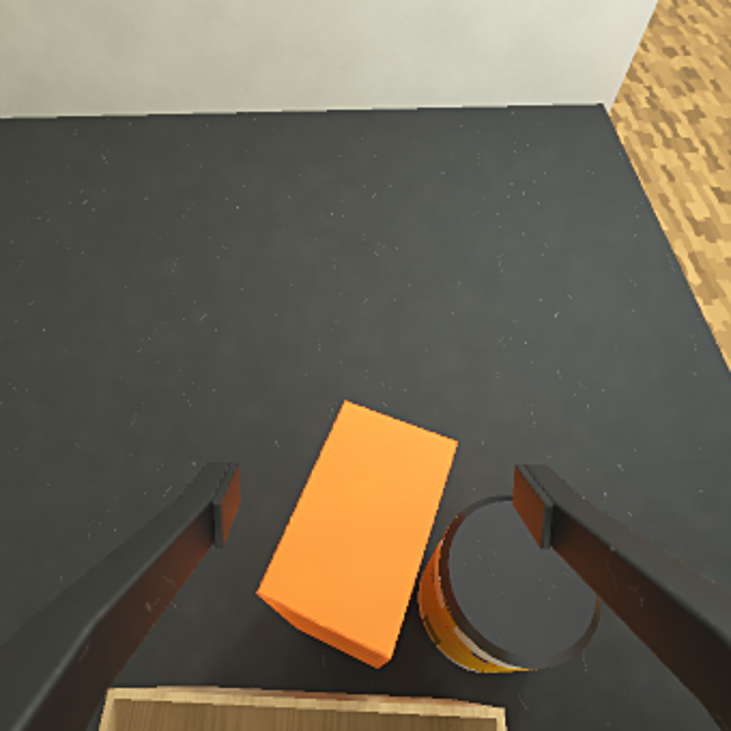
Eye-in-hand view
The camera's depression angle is 59 degrees.
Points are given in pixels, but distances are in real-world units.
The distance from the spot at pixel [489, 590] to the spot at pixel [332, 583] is 8.4 centimetres.
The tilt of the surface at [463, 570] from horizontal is 0 degrees.
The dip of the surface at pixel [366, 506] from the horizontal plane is 0 degrees.
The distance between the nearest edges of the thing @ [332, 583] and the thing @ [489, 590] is 0.9 centimetres.
